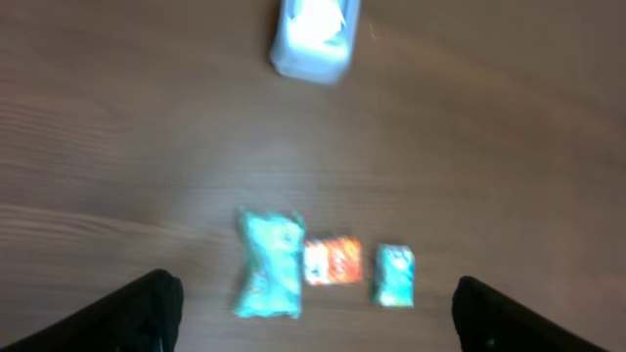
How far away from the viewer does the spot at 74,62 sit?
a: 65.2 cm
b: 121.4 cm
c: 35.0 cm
c: 35.0 cm
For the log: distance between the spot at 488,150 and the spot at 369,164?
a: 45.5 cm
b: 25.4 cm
b: 25.4 cm
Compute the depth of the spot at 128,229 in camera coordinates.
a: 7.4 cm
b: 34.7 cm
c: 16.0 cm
b: 34.7 cm
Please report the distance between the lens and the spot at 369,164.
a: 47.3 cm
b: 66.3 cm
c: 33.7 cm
a: 47.3 cm
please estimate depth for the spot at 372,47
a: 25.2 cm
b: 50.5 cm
b: 50.5 cm
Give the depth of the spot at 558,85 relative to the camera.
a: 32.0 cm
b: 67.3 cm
b: 67.3 cm
